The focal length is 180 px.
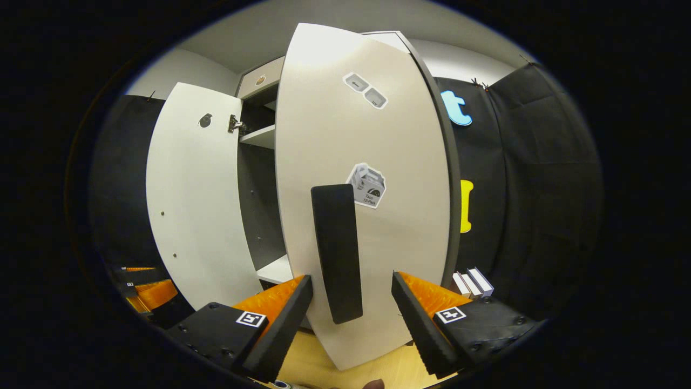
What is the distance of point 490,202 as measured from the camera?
1.768ft

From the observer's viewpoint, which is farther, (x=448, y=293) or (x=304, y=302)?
(x=304, y=302)

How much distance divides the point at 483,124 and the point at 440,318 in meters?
0.820

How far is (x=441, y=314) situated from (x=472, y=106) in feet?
2.805

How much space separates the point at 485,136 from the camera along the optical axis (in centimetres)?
51.0

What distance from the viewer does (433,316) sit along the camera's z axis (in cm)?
6.4

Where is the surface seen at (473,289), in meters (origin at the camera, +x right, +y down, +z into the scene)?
(0.499, 0.407, 0.459)

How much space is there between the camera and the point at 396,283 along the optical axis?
12.6cm

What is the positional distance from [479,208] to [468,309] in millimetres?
700

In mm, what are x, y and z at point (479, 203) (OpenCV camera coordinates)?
(542, 21, 562)

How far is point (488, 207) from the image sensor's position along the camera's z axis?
1.793 feet

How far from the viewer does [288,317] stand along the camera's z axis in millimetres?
79

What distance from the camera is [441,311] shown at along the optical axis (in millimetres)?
64

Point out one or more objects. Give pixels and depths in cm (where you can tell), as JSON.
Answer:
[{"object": "black handle", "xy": [337, 254]}, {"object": "books", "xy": [468, 281], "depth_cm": 53.5}]

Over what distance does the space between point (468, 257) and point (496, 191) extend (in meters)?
0.346

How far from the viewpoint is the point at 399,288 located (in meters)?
0.114

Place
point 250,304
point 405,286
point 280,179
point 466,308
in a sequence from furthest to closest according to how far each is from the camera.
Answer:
1. point 280,179
2. point 405,286
3. point 250,304
4. point 466,308

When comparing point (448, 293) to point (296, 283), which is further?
point (296, 283)
